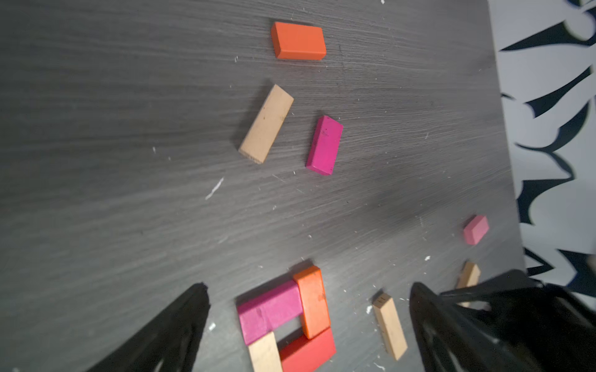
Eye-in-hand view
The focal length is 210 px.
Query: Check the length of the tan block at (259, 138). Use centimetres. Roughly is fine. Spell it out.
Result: Eight centimetres.
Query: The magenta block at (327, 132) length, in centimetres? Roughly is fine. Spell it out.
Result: Six centimetres.
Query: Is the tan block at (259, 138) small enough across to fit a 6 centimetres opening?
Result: Yes.
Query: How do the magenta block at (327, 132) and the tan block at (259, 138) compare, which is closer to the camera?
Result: The tan block.
